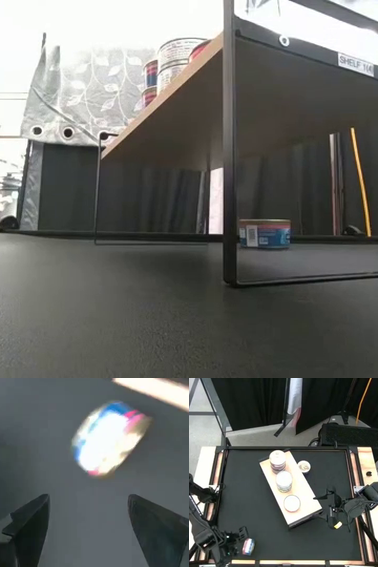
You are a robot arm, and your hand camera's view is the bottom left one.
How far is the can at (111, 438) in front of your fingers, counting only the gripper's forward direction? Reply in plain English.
The gripper's remaining advance to be level with the can at (111, 438) is 0.068 m.

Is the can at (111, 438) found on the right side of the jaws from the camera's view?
yes

